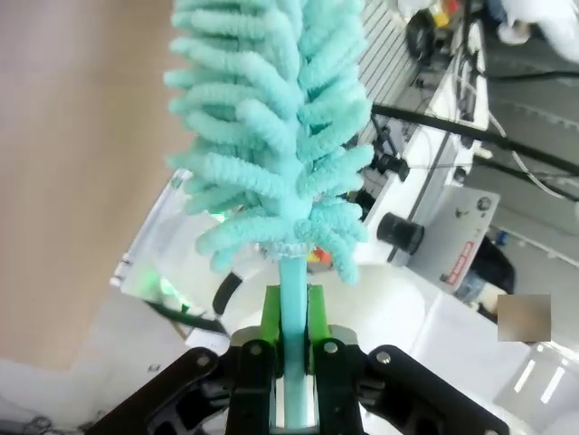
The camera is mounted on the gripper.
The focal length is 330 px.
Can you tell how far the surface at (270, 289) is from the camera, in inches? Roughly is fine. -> 6 in
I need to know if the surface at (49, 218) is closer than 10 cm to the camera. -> nope
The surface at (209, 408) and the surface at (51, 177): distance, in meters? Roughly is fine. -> 0.27 m
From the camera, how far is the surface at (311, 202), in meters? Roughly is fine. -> 0.11 m
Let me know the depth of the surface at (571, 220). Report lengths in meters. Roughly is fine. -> 2.01 m
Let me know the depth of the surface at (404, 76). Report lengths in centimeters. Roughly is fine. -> 78 cm
